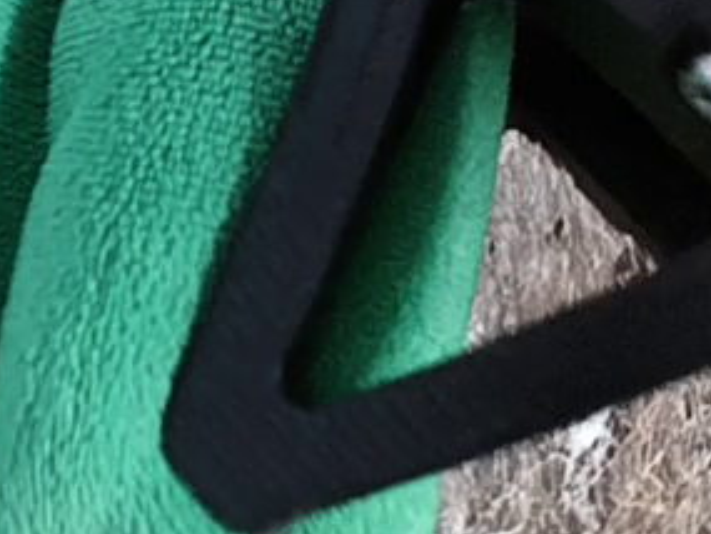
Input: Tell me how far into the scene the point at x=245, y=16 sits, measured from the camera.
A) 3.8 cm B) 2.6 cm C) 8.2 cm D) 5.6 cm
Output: C
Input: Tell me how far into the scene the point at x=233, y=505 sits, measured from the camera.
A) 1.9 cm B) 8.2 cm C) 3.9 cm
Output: B
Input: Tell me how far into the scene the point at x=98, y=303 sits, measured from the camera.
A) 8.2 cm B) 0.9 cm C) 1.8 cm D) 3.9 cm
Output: A
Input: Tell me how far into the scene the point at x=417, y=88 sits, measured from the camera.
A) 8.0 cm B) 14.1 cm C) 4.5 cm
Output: A
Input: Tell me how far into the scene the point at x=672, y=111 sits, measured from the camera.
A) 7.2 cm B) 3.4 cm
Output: A
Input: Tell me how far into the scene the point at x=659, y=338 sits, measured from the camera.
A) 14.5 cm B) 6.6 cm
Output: B
